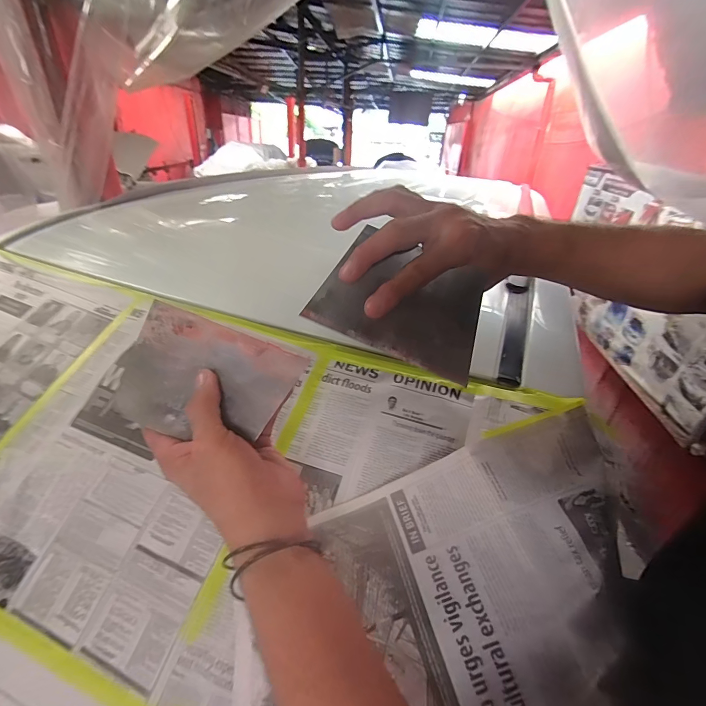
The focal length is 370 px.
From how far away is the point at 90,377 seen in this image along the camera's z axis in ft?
1.78

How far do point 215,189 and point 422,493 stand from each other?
122.4 cm

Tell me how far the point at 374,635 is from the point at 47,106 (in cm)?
182.6

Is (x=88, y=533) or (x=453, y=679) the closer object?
(x=453, y=679)

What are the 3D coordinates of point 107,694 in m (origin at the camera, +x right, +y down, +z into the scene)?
(-0.233, 0.324, 0.350)

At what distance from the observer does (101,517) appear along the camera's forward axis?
431 millimetres

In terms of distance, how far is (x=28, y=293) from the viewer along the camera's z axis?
25.99 inches

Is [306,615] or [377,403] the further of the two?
[377,403]

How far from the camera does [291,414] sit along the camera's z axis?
0.48m

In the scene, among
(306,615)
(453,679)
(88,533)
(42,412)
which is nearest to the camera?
(306,615)

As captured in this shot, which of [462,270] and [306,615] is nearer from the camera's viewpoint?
[306,615]

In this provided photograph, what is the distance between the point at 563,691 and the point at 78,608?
0.46m

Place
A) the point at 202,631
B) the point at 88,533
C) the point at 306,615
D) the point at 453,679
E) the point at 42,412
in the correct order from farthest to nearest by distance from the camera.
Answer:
the point at 42,412, the point at 88,533, the point at 202,631, the point at 453,679, the point at 306,615

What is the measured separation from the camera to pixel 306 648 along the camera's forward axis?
210 mm

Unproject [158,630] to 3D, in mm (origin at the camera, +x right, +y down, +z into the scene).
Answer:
(-197, 280, 372)

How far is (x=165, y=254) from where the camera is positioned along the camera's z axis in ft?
3.47

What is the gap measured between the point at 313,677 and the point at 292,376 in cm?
19.0

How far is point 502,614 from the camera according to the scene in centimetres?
30.8

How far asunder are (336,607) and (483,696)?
159 millimetres

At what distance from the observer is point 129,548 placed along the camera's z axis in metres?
0.41

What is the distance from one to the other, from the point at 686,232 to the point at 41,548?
29.32 inches

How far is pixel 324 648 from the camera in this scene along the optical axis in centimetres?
21.3

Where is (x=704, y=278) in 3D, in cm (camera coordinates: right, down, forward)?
(31.7, -6.7, 33.3)
